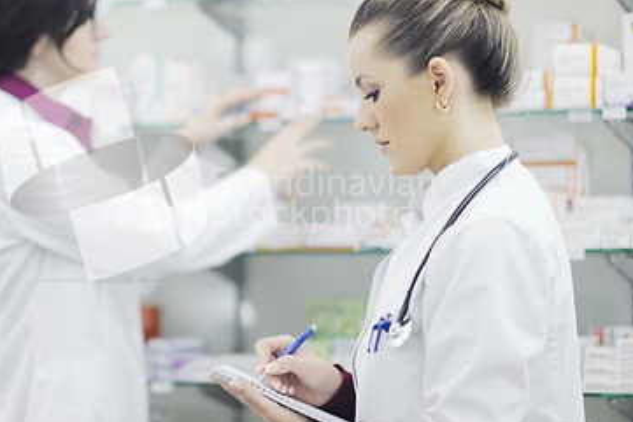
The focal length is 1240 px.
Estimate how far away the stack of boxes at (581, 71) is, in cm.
356.6
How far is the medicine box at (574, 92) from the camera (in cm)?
357.4
